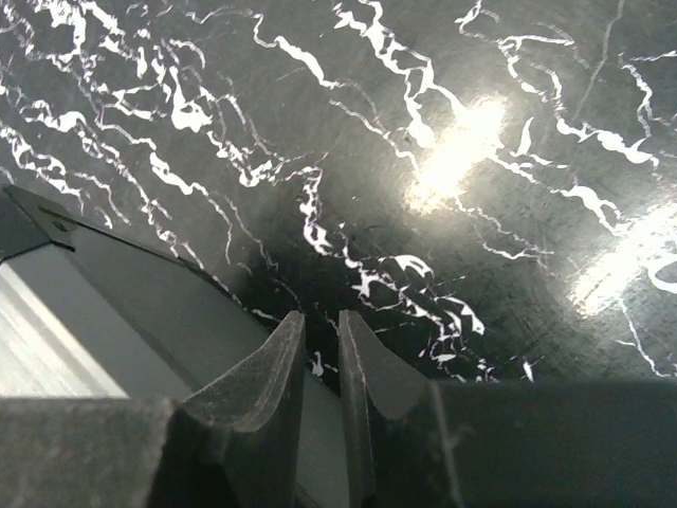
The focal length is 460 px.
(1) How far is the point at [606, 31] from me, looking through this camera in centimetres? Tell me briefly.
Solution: Looks like 26.1 centimeters.
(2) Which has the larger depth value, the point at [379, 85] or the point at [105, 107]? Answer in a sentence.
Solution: The point at [105, 107] is further away.
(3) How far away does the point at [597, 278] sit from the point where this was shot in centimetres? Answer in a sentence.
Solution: I'd estimate 28.2 centimeters.
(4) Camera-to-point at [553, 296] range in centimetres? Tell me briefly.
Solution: Around 29.3 centimeters.
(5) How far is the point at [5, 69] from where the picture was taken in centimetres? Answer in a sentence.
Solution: It's roughly 44.3 centimeters from the lens.
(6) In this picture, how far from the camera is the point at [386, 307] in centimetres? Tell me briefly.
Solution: Somewhere near 33.5 centimeters.
